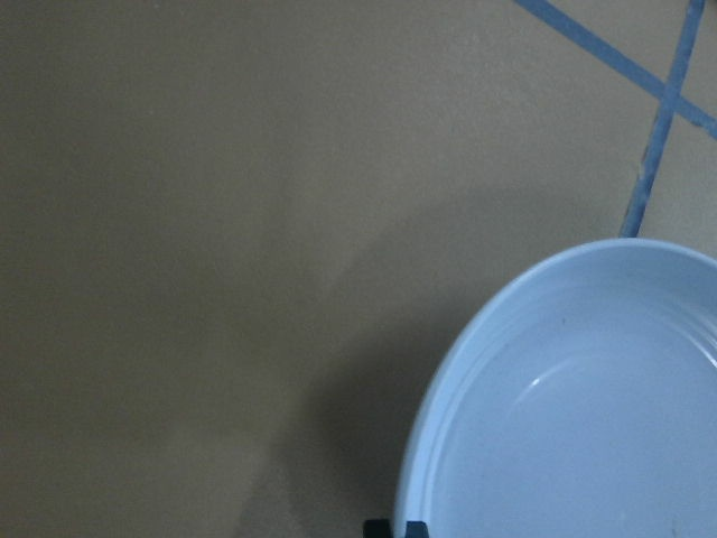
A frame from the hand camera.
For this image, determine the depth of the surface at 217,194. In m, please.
About 0.183 metres.
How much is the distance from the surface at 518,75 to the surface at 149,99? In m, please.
About 0.151 metres.
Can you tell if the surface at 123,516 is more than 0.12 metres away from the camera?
Yes.
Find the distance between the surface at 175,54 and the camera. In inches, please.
About 7.1 inches.
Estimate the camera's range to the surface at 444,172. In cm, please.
About 21.3 centimetres.
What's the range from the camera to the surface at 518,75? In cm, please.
About 22.6 centimetres.
